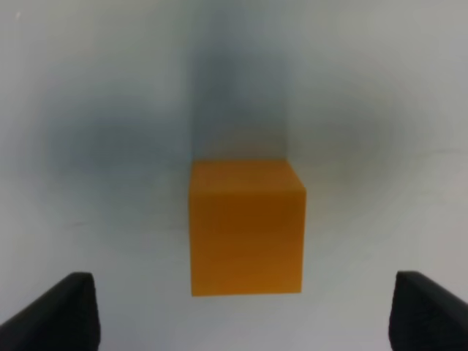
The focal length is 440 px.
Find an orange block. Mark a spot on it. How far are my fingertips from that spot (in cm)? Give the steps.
Where the fingertips would meet: at (250, 286), depth ≈ 12.4 cm
Orange block: at (247, 204), depth ≈ 15.3 cm
Forward = object depth − fingertip depth = 15.3 − 12.4 = 2.9 cm
Right of the fingertips ≈ 0.0 cm
Down from the fingertips ≈ -2.1 cm
Straight-line distance = √(forward² + right² + down²) = √(2.9² + 0.0² + (-2.1)²) = 3.6 cm
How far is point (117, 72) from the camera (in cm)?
17.4
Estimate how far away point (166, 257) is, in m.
0.197
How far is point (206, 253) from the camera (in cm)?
15.7
